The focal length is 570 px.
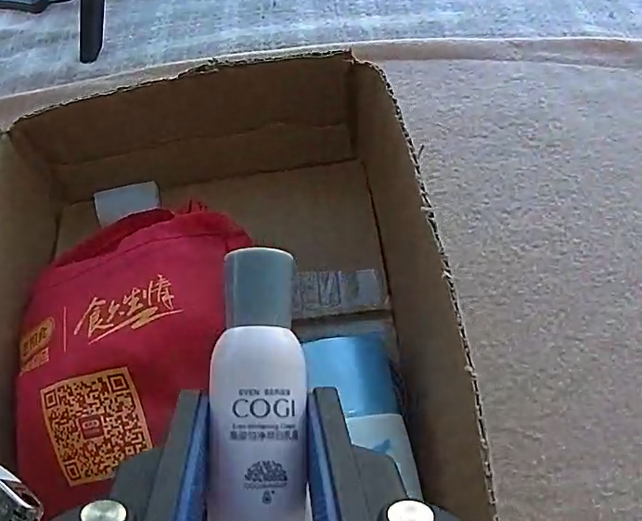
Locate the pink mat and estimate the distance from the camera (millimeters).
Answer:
(623,284), 232 millimeters

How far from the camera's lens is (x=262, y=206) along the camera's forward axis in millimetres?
260

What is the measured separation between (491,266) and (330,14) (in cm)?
19.5

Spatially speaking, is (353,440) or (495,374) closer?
(353,440)

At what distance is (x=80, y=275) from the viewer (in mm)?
202

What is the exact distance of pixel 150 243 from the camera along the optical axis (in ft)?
0.656

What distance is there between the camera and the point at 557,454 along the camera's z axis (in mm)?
200

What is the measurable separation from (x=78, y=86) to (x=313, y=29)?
150 millimetres

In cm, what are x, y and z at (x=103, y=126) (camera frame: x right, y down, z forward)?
(-9.6, -6.0, 23.7)

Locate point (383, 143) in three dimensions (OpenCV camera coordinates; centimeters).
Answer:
(2.5, -4.6, 22.4)

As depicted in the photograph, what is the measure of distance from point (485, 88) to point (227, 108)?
0.143 metres

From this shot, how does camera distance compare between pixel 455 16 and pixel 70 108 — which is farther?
pixel 455 16

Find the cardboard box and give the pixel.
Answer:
[447, 265]

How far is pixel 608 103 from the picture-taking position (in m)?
0.283

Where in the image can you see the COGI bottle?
(261, 413)

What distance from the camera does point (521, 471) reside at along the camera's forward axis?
19.9 centimetres

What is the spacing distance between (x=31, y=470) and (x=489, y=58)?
0.305 metres

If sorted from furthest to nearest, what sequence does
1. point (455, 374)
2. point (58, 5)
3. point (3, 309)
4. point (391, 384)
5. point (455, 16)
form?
point (58, 5), point (455, 16), point (3, 309), point (391, 384), point (455, 374)

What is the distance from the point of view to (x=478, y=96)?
29.0 centimetres

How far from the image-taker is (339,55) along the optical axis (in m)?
0.220
